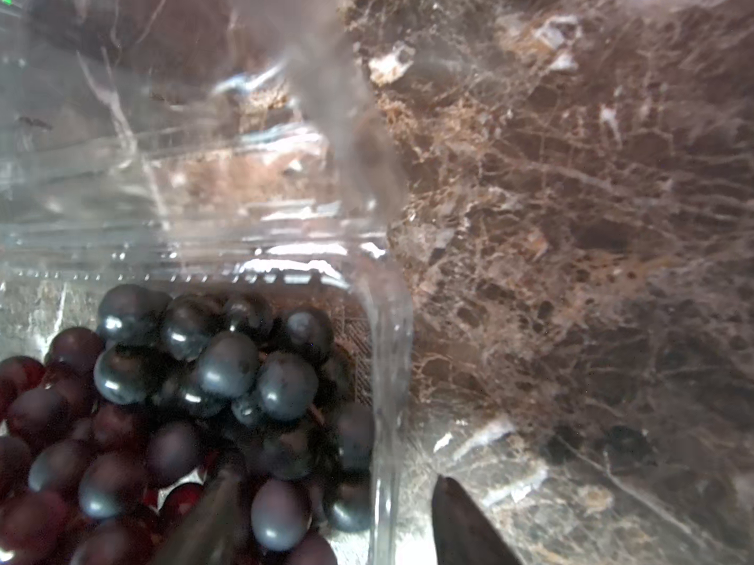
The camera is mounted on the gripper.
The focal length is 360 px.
how far sideways is the container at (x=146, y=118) from the tool tip
Tell me briefly.
Roughly 0.098 metres left.
Would the hand remain short of the container following a 0.1 metres forward move along its axis?
yep
Would you say the end effector should go up or down, in its camera view, to point directly at the container? Answer in a sentence.
It has to go up to point at the container.
